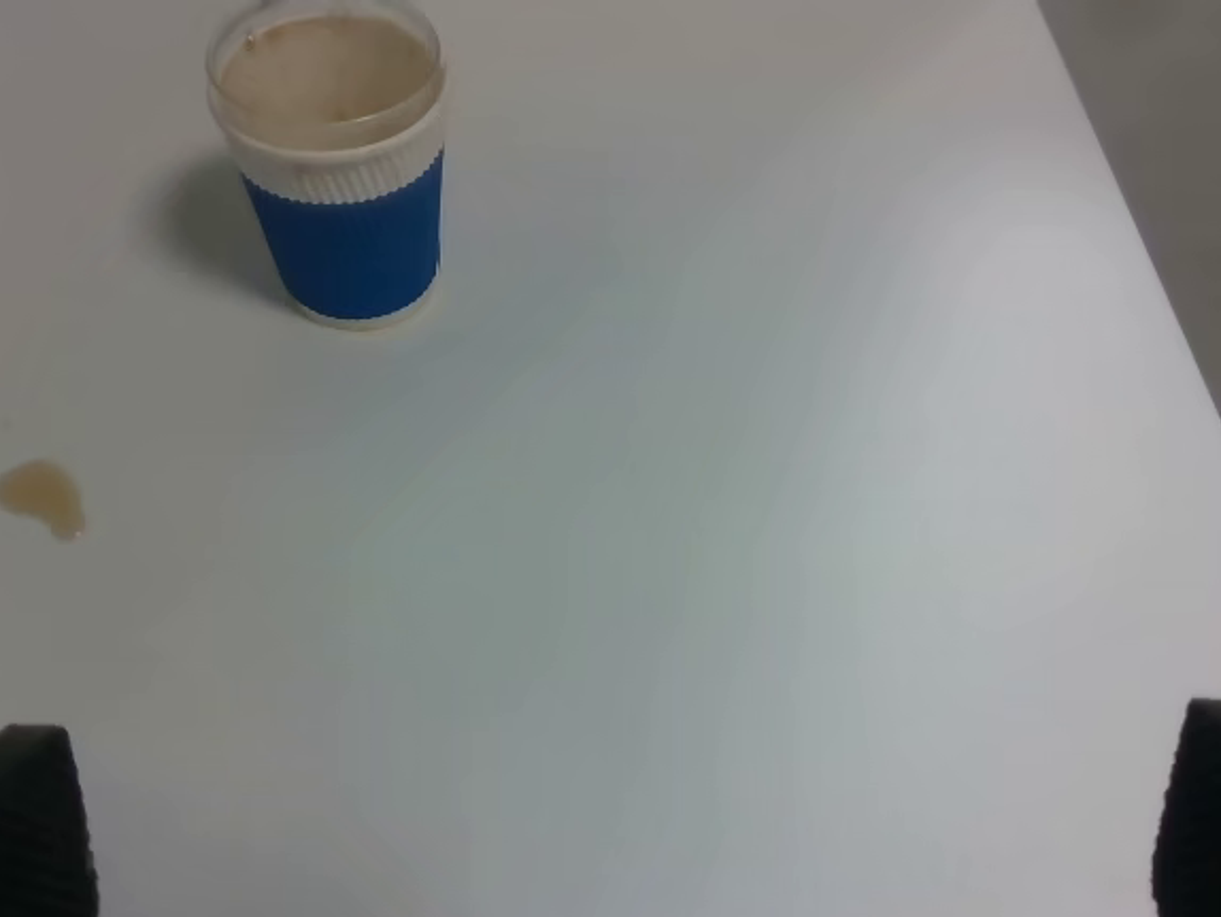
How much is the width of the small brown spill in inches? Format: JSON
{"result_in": 0.8}

